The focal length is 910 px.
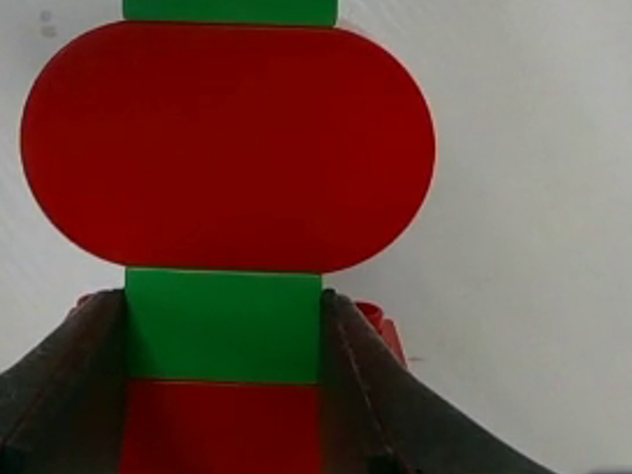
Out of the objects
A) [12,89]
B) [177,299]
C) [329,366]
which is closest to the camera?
[329,366]

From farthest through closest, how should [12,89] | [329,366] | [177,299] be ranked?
1. [12,89]
2. [177,299]
3. [329,366]

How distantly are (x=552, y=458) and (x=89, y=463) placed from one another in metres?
0.226

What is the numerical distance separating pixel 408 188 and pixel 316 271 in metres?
0.019

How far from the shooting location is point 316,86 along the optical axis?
5.21 inches

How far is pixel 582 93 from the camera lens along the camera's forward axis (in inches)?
12.15

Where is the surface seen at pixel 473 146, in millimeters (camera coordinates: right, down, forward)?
(52, -30, 306)

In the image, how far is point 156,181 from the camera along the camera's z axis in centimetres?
13.6

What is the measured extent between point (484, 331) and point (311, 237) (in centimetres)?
17.8

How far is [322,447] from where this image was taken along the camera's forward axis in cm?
14.1

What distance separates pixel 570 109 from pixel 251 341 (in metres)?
0.198

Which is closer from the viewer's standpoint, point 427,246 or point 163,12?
point 163,12

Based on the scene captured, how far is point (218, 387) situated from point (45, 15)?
19.2 centimetres

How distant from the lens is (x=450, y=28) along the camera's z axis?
0.305 metres

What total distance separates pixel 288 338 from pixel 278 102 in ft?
0.124

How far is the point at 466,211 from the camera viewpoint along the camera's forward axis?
12.02 inches

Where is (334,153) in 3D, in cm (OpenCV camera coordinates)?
(0.3, -1.2, 13.6)

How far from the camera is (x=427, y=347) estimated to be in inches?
11.98

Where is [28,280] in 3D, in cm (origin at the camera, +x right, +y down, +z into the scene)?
(-9.5, 1.4, 29.5)

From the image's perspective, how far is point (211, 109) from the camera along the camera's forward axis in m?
0.133

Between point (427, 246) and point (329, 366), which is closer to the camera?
point (329, 366)

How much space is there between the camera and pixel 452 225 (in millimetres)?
305

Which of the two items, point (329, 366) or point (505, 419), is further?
point (505, 419)
